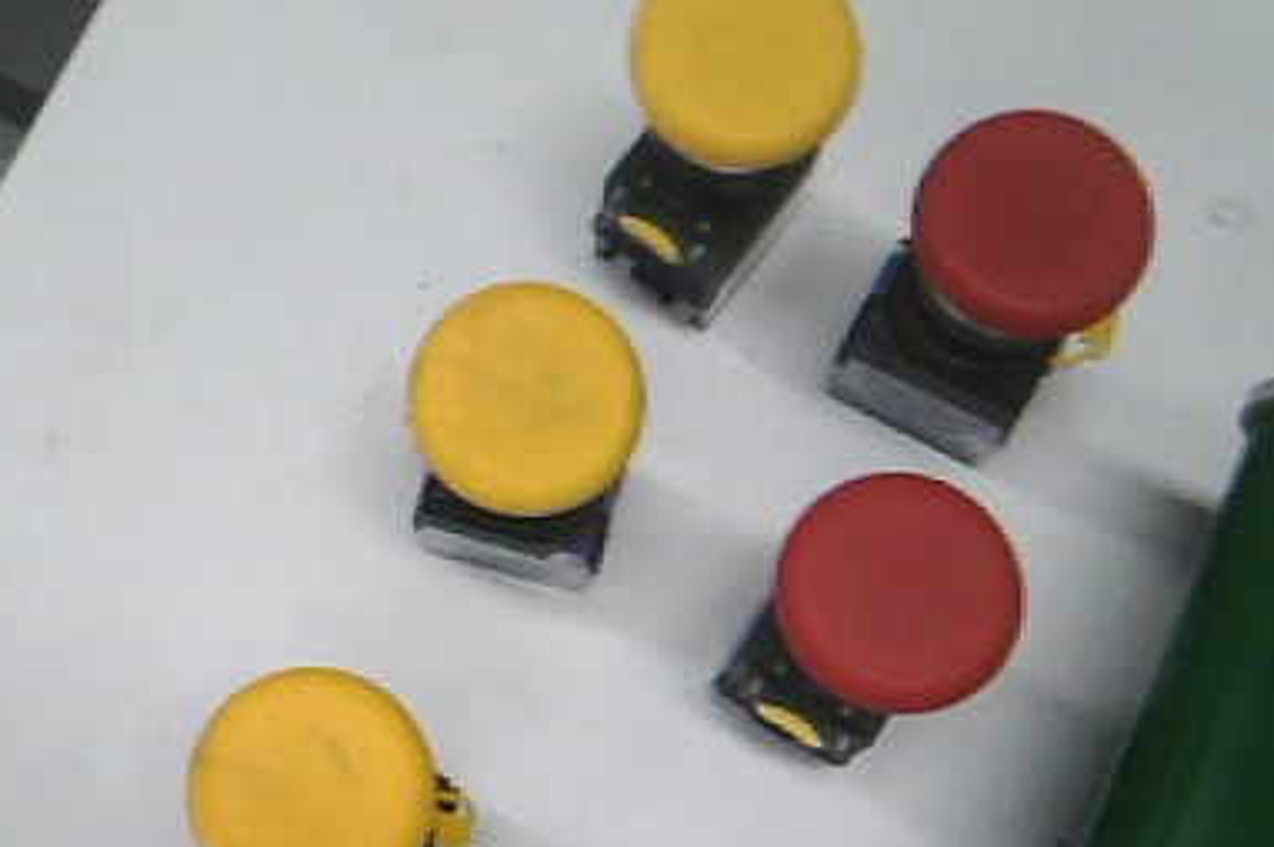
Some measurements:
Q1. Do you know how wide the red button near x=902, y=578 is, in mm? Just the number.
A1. 37

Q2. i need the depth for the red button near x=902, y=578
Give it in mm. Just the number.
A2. 253

